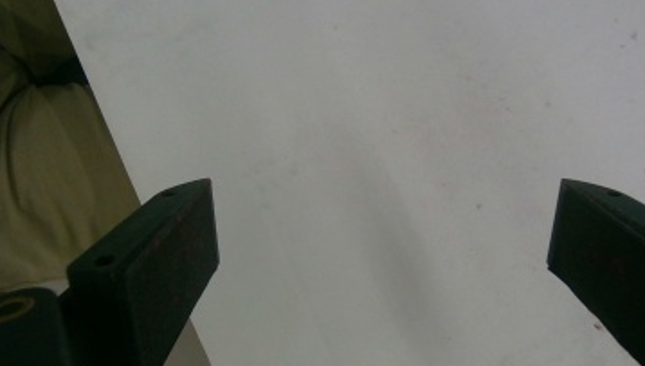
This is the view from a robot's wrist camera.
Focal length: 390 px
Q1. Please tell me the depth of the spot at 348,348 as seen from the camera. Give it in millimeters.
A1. 205 mm

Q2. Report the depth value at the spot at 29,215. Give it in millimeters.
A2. 335 mm

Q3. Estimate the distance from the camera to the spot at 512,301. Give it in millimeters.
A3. 195 mm

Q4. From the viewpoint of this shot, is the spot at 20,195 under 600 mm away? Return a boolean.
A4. true

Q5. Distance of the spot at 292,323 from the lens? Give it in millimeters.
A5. 209 mm

